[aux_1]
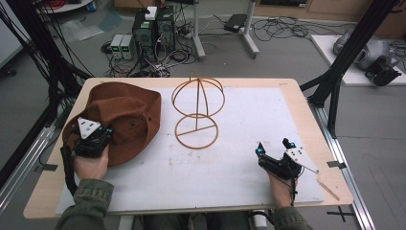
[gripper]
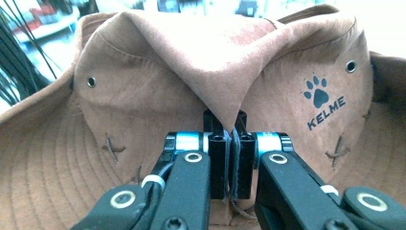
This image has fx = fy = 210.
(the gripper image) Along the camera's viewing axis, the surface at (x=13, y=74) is 93 cm out.
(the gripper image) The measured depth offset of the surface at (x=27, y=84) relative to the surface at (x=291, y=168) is 89 cm.
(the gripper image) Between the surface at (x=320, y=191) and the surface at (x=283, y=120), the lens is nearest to the surface at (x=320, y=191).
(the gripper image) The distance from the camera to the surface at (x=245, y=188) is 9 cm.
